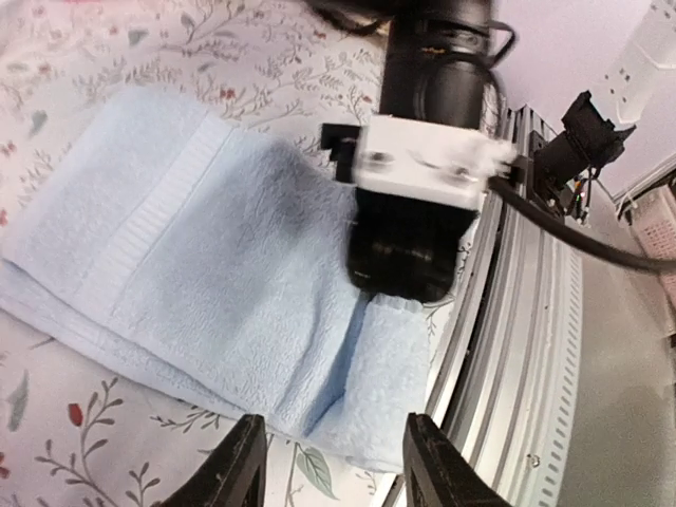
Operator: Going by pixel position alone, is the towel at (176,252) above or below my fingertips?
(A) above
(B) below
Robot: (A)
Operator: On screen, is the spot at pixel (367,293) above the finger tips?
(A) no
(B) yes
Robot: (B)
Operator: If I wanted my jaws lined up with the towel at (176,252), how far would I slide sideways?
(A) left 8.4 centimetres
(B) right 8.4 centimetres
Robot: (A)
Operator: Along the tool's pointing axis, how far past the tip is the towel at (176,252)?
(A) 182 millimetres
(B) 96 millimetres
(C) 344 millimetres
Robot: (B)
